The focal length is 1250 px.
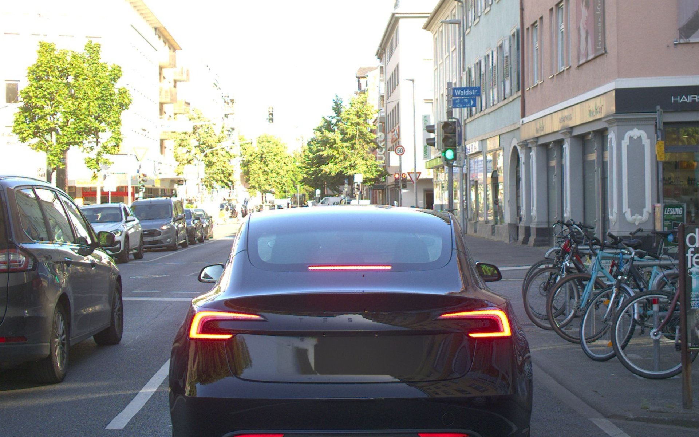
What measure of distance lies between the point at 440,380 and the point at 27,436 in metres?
3.51

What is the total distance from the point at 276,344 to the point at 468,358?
892mm

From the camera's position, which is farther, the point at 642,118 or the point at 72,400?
the point at 642,118

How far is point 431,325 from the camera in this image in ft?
18.6

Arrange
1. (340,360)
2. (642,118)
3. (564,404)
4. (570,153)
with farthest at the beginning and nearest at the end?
(570,153), (642,118), (564,404), (340,360)

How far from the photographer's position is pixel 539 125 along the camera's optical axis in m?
38.4

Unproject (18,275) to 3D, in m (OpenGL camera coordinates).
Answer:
(-2.45, -0.46, -9.29)

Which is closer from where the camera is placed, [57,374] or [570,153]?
[57,374]

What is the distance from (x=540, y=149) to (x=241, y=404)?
34.0m

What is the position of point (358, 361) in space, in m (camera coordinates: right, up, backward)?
(0.05, -0.67, -5.72)

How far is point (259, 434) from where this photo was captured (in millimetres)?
5688

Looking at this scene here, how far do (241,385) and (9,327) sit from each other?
13.3 ft

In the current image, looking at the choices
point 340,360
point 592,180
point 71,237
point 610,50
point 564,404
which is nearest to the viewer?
point 340,360

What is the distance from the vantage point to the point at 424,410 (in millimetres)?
5599

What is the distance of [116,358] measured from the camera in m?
11.9

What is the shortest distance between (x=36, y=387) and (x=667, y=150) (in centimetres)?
1976

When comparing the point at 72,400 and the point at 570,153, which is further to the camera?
the point at 570,153

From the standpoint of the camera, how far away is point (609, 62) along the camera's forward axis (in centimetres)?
2918

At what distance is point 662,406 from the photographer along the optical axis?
350 inches

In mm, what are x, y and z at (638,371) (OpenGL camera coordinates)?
(2340, -1259, -10028)

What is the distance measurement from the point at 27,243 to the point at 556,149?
95.6 feet

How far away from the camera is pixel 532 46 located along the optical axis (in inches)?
1553

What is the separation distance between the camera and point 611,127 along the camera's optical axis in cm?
2915
